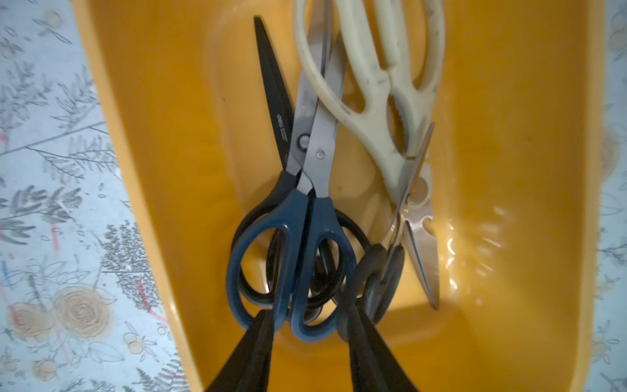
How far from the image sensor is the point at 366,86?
11.1 cm

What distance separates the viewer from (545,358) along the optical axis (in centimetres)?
10.0

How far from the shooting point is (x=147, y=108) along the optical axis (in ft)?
0.27

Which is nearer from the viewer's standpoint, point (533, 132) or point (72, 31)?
point (533, 132)

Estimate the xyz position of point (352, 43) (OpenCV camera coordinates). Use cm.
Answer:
(2.1, -6.8, 10.6)

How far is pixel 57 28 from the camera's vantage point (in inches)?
4.98

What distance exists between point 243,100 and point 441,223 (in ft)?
0.47

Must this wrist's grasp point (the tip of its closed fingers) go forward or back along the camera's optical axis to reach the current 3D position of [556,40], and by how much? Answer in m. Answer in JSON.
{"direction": "back", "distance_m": 0.017}

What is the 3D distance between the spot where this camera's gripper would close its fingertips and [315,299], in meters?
0.03

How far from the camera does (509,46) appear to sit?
9.4 cm

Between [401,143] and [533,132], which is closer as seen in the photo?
[533,132]

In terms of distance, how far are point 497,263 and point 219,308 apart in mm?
148

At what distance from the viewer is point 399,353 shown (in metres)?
0.15

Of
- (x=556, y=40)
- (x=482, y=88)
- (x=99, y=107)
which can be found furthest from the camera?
(x=99, y=107)

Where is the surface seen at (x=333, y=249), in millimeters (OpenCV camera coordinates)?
(15, 32, 139)

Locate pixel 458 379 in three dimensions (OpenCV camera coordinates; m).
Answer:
(0.087, 0.100, 0.128)

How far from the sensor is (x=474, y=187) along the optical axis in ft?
0.41

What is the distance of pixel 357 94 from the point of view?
12.9cm

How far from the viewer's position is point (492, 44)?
3.98 inches

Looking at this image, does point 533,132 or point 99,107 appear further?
point 99,107

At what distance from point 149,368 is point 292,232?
16.2 cm

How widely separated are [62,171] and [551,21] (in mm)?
256

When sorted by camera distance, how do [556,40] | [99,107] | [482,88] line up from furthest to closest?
[99,107] > [482,88] > [556,40]

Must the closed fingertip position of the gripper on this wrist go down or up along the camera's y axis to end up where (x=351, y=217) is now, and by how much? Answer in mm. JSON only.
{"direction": "up", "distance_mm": 37}

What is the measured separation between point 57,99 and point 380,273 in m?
0.21

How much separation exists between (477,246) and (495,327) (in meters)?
0.04

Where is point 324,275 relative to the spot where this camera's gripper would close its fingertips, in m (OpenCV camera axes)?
(0.008, -0.005, 0.040)
